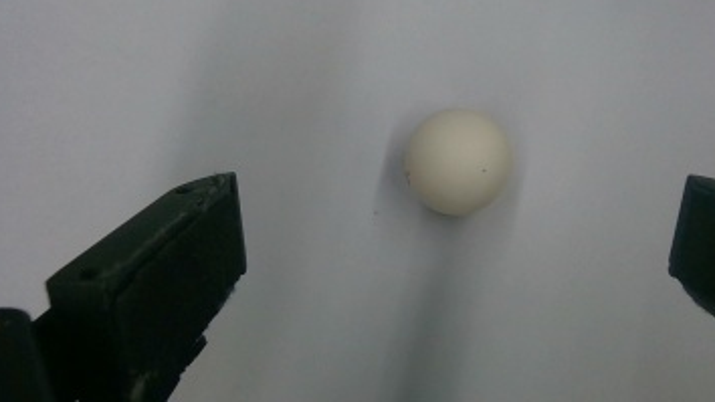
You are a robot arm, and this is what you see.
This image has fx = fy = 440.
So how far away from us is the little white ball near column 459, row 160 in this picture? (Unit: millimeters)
155 mm.
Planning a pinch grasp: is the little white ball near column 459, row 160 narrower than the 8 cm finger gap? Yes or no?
Yes.
